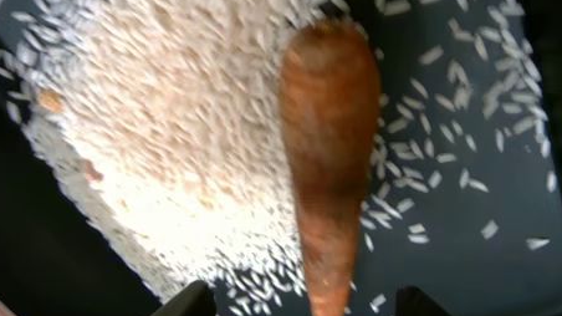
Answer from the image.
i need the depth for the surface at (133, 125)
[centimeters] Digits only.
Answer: 14.0
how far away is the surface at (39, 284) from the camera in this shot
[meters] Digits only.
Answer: 0.151
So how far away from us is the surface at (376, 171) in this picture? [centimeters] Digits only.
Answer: 13.2
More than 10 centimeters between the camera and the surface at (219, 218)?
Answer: Yes
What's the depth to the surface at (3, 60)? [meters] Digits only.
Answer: 0.139
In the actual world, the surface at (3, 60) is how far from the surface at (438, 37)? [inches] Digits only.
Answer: 5.4
